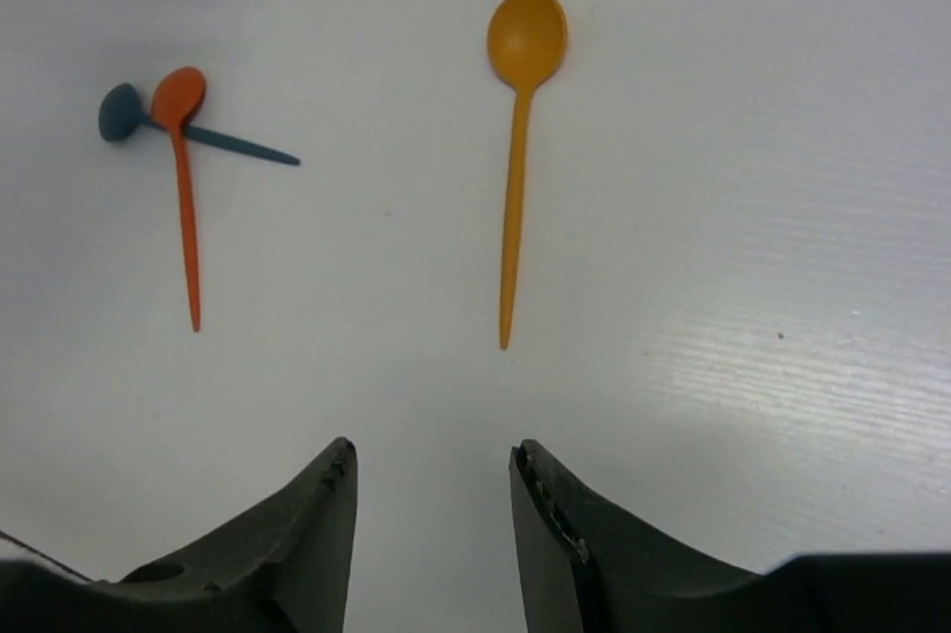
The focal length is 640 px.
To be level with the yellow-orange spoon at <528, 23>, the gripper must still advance 10 inches.
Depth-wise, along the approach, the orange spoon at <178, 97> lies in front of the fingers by 12 inches.
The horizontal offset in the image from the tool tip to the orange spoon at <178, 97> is 6 inches to the left.
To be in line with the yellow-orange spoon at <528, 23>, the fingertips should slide 2 inches to the right.
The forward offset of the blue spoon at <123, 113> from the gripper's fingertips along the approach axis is 12 inches.
